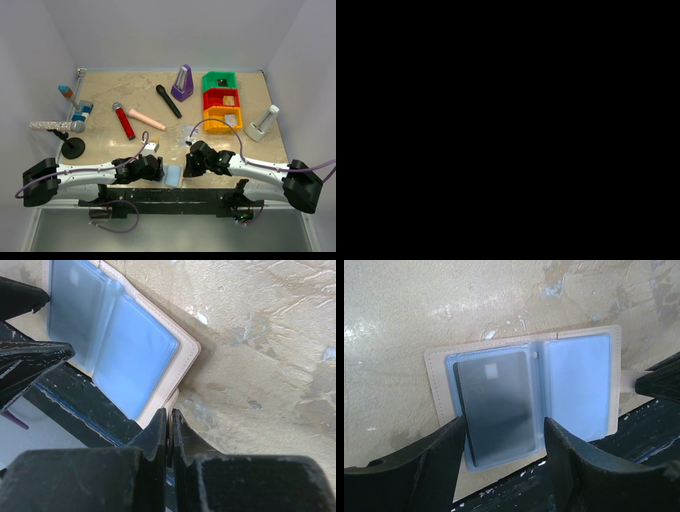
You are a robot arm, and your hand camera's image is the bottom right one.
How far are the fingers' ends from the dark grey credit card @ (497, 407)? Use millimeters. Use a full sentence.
The Euclidean distance from the gripper fingertips to the dark grey credit card @ (497, 407) is 14mm.

